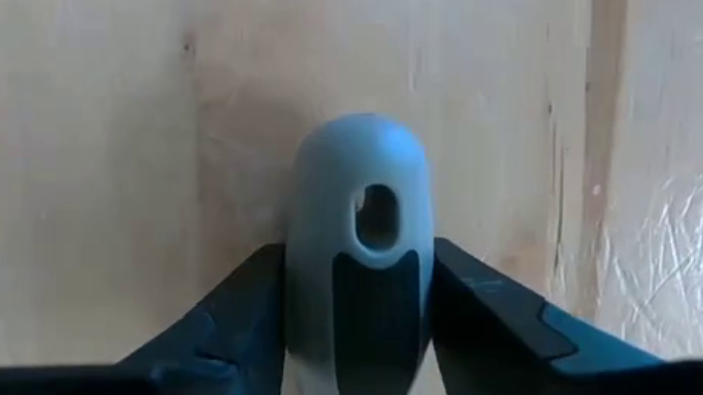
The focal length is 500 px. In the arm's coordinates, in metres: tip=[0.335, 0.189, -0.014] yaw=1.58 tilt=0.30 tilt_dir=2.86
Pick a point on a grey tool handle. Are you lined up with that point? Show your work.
Grey tool handle: pixel (360, 219)
Going straight down, the gripper lands at: (357, 261)
Error right in the image ≈ -0.004 m
Error up in the image ≈ 0.013 m
Image right, in the arm's axes = (cos(yaw), sin(yaw)) = (cos(1.58), sin(1.58)) = (-0.009, 1.000)
Image up, in the arm's axes = (-sin(yaw), cos(yaw)) = (-1.000, -0.009)
Move = error right × image right + error up × image up = -0.004 × (-0.009, 1.000) + 0.013 × (-1.000, -0.009) = (-0.013, -0.004) m
Target = tip + move = (0.335, 0.189) + (-0.013, -0.004) = (0.322, 0.185) m
Length of the move = √((-0.013)² + (-0.004)²) = 0.014 m
Lined up (within 0.02 m)? 0.014 < 0.02, so yes
